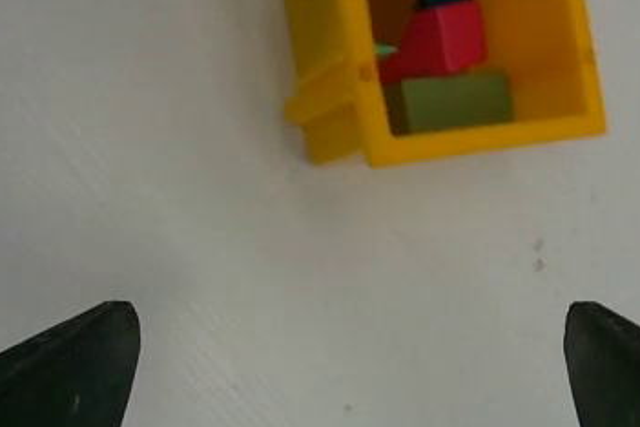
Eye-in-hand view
Which of the image's two halves, left or right, should you print if you want the part of the yellow tray at (531, 4) in the print?
right

If this photo were printed on thin paper and viewed from the back against a light, which side would the yellow tray at (531, 4) be on, right or left?
left

